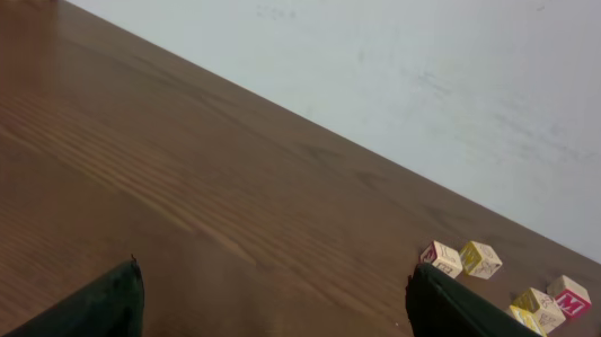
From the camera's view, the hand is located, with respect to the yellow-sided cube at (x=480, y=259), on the left.
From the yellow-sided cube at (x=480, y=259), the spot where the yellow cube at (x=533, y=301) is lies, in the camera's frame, 4.1 cm right, 3.6 cm down and 3.0 cm back.
